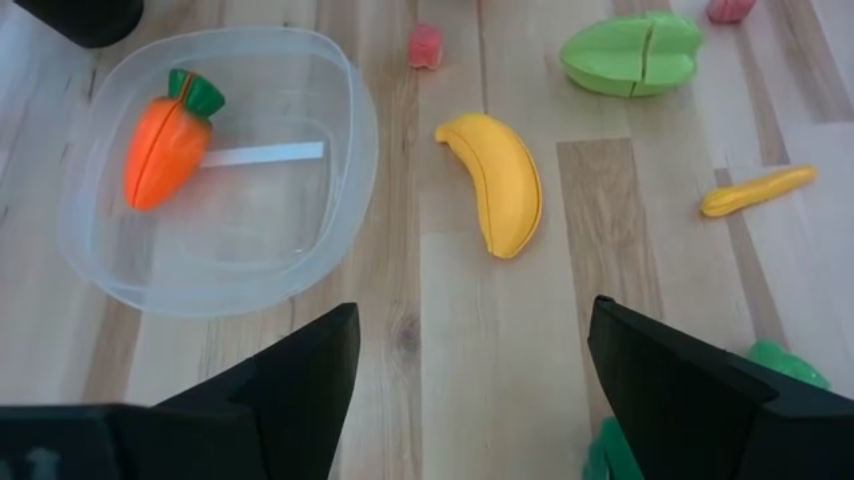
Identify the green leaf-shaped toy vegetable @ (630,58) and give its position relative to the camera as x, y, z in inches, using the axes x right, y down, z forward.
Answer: 4.6, -4.3, 9.8
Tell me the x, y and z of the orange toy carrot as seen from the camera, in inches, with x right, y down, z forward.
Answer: -6.2, -2.5, 10.1
